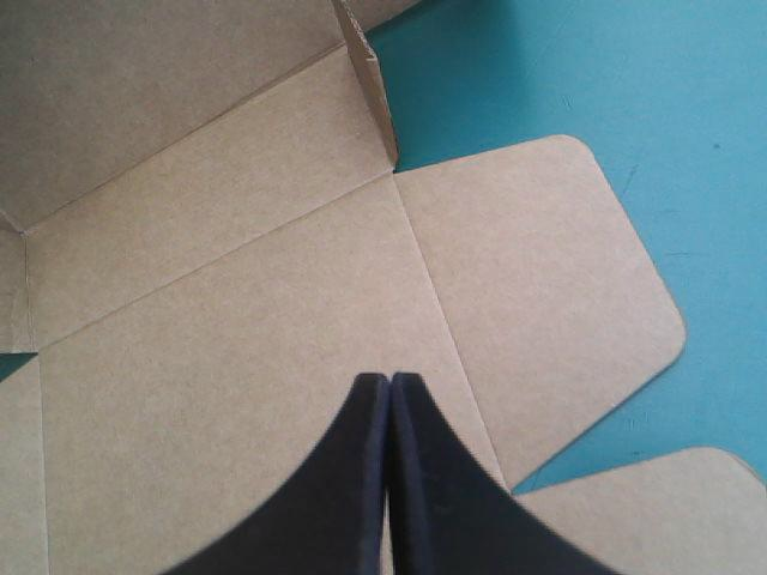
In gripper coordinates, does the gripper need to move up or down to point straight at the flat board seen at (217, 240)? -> down
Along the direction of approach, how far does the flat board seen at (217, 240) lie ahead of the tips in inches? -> ~9.9in
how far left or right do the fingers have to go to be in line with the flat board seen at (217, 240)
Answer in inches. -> left: 4.2in
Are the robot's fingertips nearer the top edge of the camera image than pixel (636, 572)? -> yes
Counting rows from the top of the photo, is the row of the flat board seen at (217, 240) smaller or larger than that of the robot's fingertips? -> smaller
